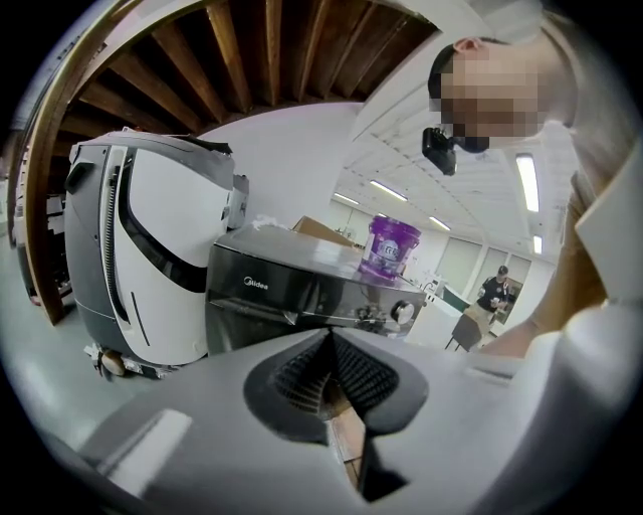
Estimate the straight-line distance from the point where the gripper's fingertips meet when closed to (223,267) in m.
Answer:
0.24

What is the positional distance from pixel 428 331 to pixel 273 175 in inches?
132.26

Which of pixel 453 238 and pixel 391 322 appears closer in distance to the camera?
pixel 391 322

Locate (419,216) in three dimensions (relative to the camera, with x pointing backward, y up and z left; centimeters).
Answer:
(-502.3, 141.7, -352.7)

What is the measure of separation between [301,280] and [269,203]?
1445 mm

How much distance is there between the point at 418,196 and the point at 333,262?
430.5cm

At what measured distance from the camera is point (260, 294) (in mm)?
271

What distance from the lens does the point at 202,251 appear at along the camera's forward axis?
0.42 metres

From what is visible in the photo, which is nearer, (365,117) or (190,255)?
(190,255)

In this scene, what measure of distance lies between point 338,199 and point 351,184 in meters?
1.57

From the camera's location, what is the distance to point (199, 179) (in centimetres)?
33.4

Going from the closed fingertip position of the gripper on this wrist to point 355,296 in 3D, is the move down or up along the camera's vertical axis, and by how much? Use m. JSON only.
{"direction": "down", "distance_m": 0.039}

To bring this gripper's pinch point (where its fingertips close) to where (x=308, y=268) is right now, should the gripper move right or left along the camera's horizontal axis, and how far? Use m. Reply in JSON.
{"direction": "left", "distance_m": 0.040}

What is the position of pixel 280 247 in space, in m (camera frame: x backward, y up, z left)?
(-0.357, 0.016, 0.108)

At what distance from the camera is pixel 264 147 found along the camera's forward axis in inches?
50.02

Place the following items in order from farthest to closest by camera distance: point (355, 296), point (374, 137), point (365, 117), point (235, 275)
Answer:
point (374, 137)
point (365, 117)
point (355, 296)
point (235, 275)

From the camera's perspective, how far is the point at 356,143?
239.8cm

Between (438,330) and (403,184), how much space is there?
3.29 metres

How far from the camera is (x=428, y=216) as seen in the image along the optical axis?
4606 millimetres

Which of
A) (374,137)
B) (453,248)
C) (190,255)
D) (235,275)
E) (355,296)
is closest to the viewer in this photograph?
(235,275)

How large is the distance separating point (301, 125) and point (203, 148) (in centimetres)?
139.7

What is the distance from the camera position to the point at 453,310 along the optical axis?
226.7 centimetres

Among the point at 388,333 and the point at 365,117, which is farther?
the point at 365,117

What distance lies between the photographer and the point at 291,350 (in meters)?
0.08

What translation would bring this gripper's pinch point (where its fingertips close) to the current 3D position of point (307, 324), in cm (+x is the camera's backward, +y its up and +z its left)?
(-19.7, -9.8, 4.6)

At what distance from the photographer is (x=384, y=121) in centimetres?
153.0

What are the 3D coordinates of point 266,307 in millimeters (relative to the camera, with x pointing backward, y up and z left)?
(-279, -105, 116)
